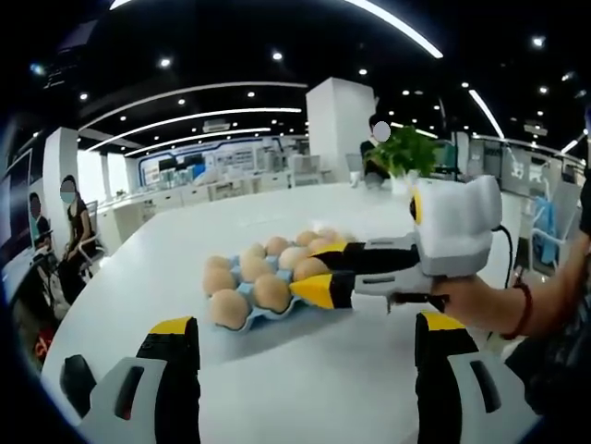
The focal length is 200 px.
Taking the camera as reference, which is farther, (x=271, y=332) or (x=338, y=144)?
(x=338, y=144)

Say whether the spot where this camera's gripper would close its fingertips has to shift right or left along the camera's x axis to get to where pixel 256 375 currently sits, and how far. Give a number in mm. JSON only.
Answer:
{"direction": "left", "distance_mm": 40}

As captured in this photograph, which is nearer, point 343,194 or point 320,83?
point 343,194

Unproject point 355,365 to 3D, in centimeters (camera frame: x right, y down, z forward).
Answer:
(4.7, 12.6, 14.0)

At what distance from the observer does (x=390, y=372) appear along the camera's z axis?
0.125 metres

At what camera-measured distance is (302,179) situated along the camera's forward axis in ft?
10.337

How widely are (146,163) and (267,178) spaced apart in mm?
5153

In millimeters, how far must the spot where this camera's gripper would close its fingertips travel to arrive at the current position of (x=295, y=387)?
84

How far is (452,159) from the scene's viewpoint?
5.299 ft

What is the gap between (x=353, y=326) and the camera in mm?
188

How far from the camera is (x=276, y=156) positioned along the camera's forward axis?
3.635m

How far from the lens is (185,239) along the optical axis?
489 millimetres

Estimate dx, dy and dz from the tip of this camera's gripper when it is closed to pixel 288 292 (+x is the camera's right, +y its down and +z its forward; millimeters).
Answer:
(-13, 19, 72)

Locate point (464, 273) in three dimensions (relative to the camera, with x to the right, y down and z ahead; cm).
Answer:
(12.6, 3.7, 11.2)

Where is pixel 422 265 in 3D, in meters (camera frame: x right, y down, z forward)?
(0.096, 0.031, 0.136)

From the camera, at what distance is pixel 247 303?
180 millimetres

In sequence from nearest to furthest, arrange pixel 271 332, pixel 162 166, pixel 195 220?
pixel 271 332, pixel 195 220, pixel 162 166

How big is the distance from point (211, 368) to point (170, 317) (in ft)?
0.361

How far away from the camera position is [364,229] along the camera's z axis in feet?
1.507

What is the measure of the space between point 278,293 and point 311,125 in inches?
177.12

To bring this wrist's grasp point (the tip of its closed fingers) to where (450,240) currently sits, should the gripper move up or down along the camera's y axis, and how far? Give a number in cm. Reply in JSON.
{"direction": "up", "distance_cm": 4.0}

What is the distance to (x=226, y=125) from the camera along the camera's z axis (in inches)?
205.30

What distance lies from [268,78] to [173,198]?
3.004 meters

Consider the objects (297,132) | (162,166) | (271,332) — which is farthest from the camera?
(297,132)

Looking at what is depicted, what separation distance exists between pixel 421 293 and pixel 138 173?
7.427 meters

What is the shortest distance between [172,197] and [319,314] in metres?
2.833

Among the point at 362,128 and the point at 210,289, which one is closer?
the point at 210,289
